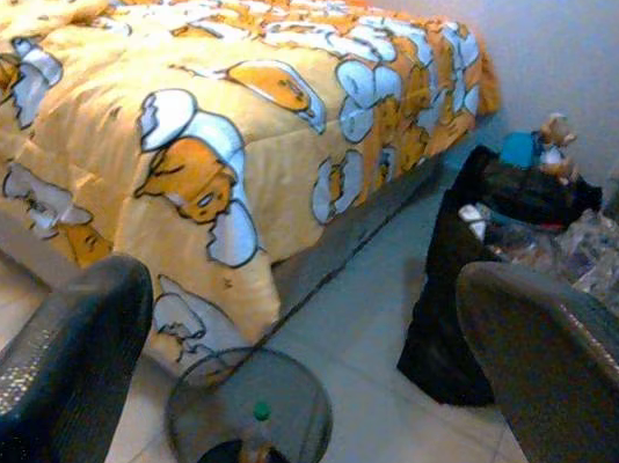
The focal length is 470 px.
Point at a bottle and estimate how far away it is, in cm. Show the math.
Position in the image: (256, 445)
Edge pixels: (242, 437), (271, 442)
Apparent span = √((271 − 242)² + (442 − 437)²) = 29 px
Real span ≈ 5.1 cm
Depth = focal length × real span / apparent span = 470 × 5.1 / 29 = 82.7 cm
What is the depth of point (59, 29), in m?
0.88
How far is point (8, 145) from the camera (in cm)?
83.6
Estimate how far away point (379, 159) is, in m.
1.06
